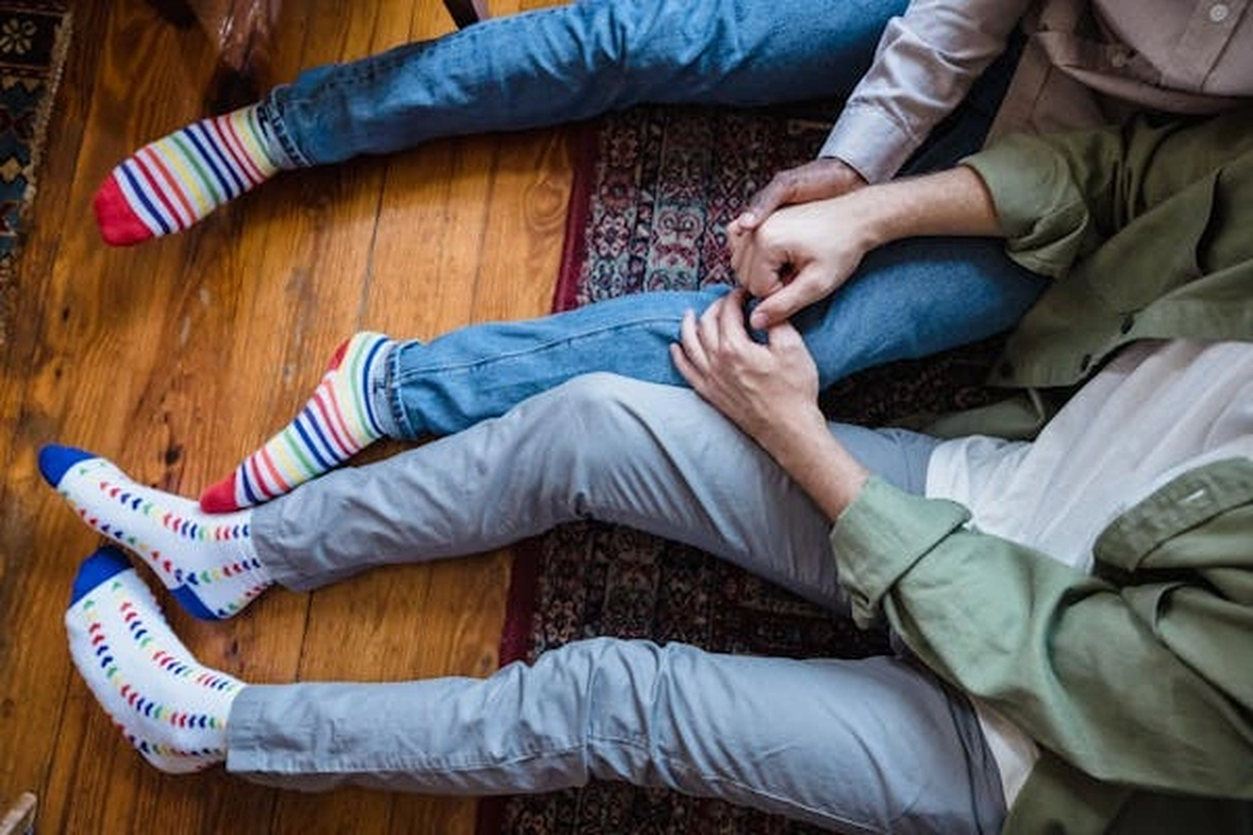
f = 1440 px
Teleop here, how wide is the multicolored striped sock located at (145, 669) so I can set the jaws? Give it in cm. 10 centimeters
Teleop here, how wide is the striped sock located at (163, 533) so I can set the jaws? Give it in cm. 8 centimeters
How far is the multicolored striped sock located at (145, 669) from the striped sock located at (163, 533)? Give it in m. 0.14 meters
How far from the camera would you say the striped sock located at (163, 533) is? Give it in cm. 148 centimeters
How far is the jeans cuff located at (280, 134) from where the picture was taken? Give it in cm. 155 centimeters
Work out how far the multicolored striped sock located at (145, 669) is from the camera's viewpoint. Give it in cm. 146 centimeters
